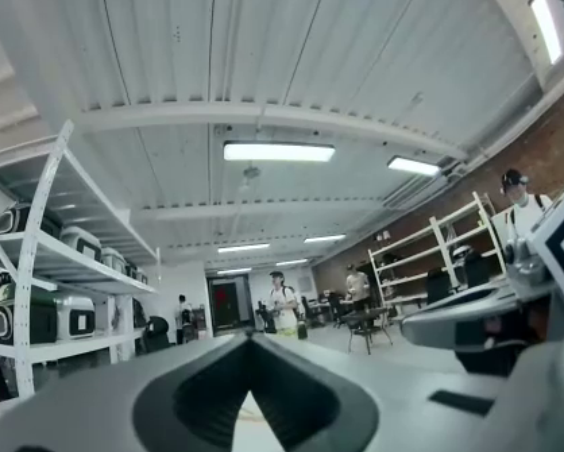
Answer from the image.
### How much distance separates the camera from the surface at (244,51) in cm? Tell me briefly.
Looks like 129 cm.

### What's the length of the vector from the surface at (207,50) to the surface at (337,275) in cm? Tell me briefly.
Estimated: 579 cm.

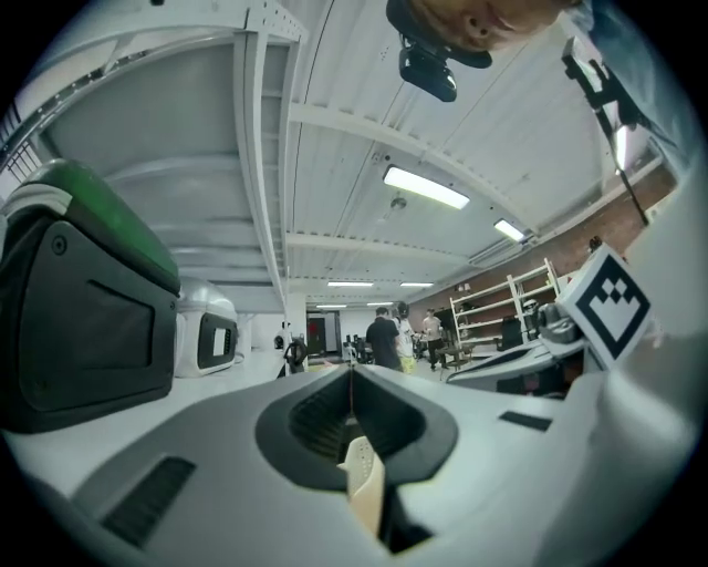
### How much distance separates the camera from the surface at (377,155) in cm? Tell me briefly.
Looks like 152 cm.

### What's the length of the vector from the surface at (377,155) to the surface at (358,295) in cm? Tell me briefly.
Estimated: 441 cm.

